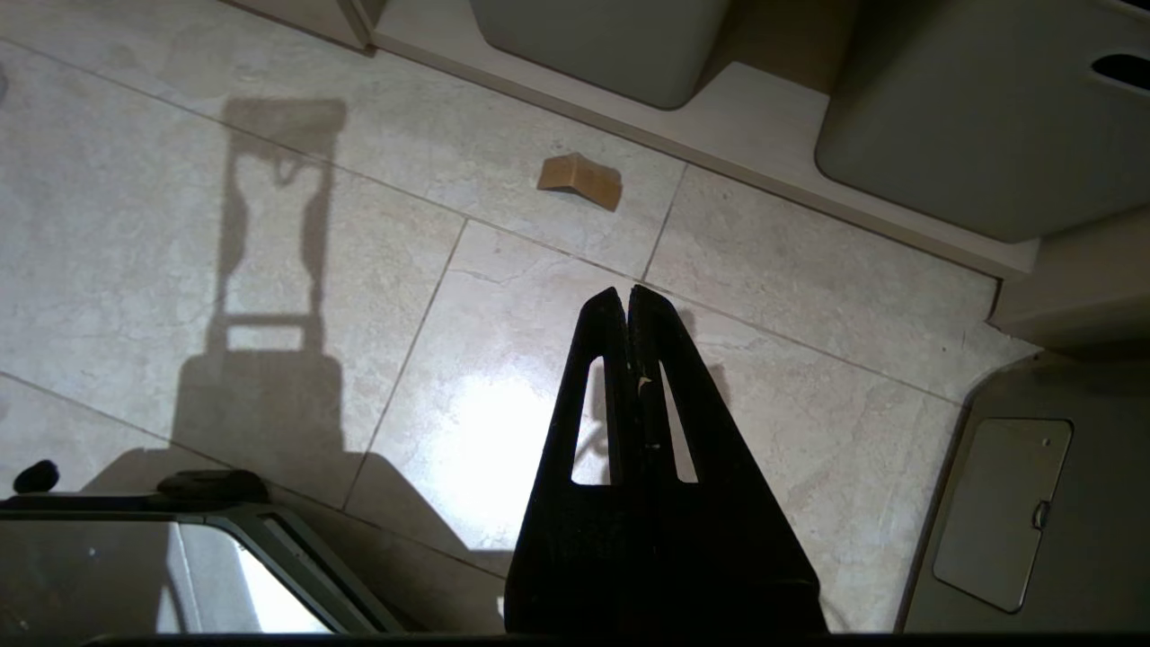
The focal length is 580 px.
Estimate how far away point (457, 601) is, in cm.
57.0
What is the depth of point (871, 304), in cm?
61.5
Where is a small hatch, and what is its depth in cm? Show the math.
Position in the image: (1002, 512)
Edge pixels: (973, 596), (1024, 419)
Apparent size = sqrt((1024 - 973)^2 + (596 - 419)^2) = 184 px
Actual size: about 16.0 cm
Distance from the camera = focal length * actual size / apparent size = 580 * 16.0 / 184 = 50.4 cm
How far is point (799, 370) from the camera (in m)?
0.605
